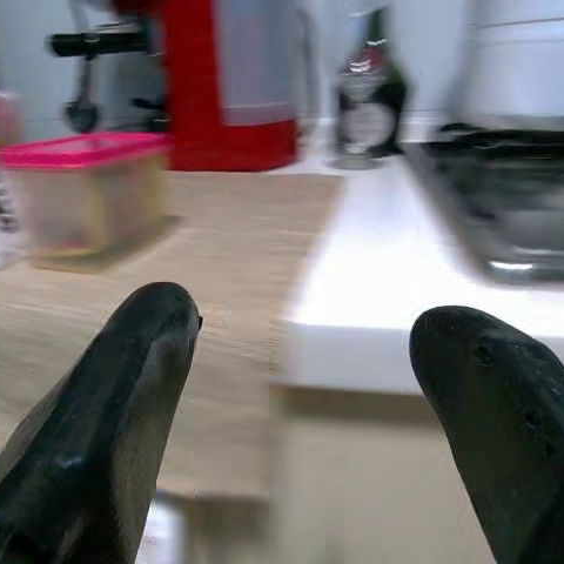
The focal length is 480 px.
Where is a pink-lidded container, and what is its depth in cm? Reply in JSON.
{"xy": [87, 190], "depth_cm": 25.4}
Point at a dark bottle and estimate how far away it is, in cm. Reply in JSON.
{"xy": [369, 122], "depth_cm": 58.8}
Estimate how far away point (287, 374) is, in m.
0.22
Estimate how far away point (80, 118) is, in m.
0.61
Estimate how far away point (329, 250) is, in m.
0.30
